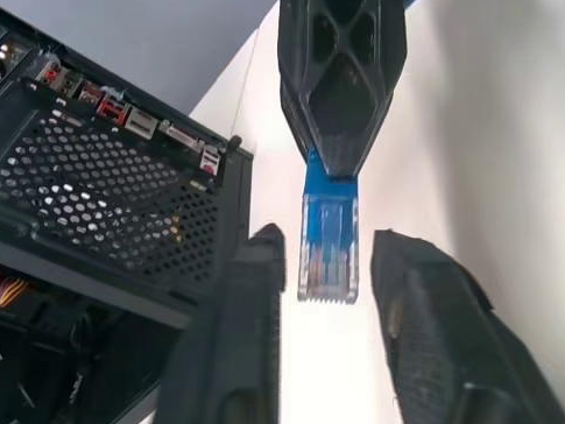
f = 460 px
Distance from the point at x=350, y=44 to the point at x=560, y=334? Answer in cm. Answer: 9.8 cm.
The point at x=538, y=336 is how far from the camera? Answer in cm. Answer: 12.9 cm.
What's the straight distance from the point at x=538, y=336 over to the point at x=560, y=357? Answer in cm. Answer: 0.9 cm.
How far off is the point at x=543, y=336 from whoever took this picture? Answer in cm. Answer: 12.8 cm.
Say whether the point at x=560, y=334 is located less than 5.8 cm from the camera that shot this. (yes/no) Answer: No.
